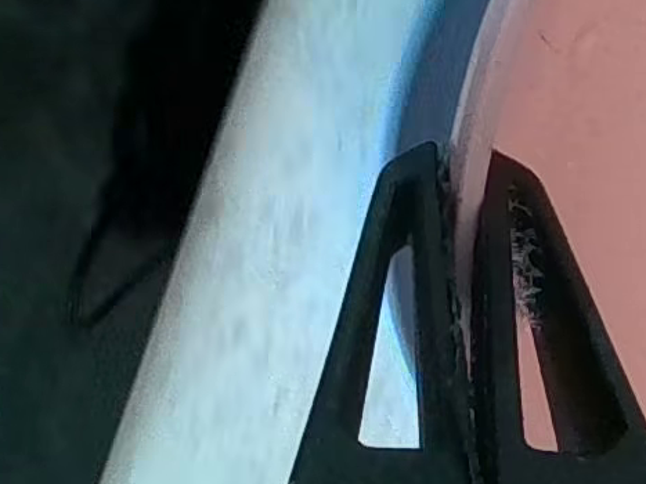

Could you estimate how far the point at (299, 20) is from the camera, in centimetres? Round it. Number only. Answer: 18
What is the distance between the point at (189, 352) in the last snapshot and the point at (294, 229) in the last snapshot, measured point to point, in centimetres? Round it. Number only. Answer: 4
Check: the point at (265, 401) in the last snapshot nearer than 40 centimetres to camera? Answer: yes
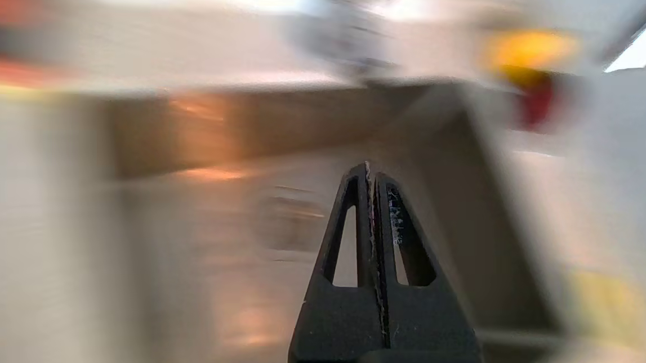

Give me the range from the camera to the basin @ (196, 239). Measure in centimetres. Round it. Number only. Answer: 49
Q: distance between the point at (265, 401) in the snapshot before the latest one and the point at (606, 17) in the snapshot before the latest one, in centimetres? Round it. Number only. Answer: 11
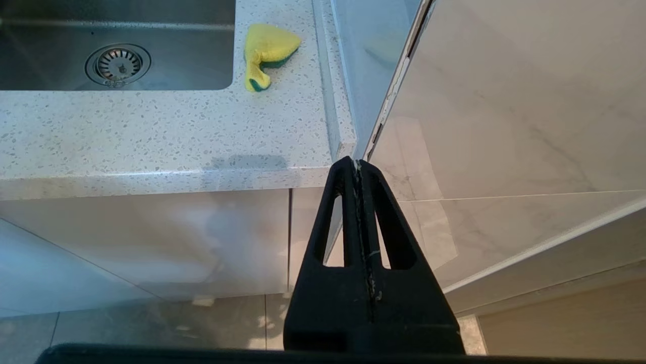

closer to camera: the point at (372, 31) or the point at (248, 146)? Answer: point at (372, 31)
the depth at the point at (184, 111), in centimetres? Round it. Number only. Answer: 31
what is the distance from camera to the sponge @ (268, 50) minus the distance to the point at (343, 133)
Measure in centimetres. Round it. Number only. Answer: 6
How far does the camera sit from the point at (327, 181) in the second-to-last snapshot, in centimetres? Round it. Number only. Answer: 60
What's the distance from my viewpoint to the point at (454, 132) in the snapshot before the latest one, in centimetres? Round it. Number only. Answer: 59
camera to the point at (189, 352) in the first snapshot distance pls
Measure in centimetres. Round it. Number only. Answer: 20
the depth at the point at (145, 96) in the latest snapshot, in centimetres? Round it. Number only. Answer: 32
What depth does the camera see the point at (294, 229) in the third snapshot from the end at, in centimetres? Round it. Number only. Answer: 19
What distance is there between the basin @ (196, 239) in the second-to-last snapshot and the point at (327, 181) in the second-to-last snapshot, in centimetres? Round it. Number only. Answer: 22
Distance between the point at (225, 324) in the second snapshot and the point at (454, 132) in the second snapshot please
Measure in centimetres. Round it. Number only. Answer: 45
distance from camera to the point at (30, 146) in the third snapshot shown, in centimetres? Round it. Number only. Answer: 28
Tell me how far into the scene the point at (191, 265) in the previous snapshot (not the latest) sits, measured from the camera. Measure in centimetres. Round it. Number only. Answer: 48
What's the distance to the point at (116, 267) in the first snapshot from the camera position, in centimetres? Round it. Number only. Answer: 19
